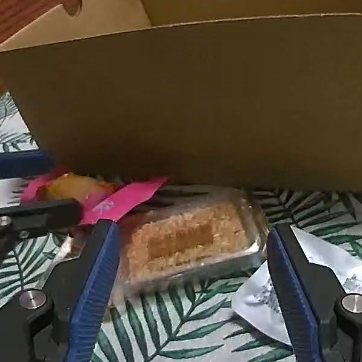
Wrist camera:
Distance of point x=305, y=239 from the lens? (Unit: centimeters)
approx. 19.3 centimeters
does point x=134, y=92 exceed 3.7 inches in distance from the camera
yes
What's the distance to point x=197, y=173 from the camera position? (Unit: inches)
approx. 10.3 inches
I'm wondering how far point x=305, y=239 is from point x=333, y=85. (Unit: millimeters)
approx. 83 millimeters
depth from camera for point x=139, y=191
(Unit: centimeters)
approx. 22.9 centimeters
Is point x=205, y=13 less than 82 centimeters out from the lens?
yes
